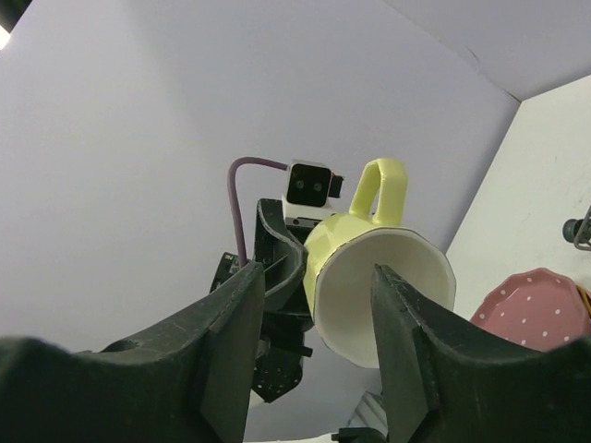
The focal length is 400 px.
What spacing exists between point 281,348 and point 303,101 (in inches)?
21.69

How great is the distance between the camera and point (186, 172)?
78.4 cm

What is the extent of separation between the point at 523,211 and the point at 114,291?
2.498ft

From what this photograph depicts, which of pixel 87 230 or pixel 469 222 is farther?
pixel 469 222

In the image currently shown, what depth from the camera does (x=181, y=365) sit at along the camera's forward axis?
6.2cm

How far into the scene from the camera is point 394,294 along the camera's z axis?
10.7 centimetres

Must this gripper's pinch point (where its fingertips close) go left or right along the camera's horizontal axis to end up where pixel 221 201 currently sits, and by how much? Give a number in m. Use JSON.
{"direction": "left", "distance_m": 0.151}

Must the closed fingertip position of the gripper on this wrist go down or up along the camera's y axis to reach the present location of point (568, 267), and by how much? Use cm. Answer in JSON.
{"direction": "down", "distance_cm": 4.7}

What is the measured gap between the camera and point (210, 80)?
0.790 metres

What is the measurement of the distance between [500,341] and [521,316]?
1.677ft

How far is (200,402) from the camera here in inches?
2.83

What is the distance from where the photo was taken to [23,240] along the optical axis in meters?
0.741

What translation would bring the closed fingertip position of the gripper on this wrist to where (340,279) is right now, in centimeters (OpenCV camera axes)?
(1.7, 1.4, 6.9)

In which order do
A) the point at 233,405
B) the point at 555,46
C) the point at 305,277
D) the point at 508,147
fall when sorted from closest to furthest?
the point at 233,405 < the point at 305,277 < the point at 555,46 < the point at 508,147

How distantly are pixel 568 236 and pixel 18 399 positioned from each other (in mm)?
538

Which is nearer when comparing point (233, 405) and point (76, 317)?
point (233, 405)

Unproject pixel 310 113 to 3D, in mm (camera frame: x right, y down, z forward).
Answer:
(33, -223, 823)

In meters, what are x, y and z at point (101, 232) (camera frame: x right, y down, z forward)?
(-0.355, 0.019, 0.761)

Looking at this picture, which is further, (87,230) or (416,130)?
(416,130)

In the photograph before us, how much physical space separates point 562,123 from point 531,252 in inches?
11.16

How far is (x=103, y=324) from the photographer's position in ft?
2.502

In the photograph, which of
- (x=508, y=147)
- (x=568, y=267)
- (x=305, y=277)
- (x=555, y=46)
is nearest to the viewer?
(x=305, y=277)

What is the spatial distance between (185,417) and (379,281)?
0.076 metres

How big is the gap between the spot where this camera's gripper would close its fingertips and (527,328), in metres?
0.453

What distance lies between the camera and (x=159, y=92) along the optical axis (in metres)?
0.775

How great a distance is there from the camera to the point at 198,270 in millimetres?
788

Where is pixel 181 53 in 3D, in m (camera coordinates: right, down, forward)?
(-0.216, -0.322, 0.780)
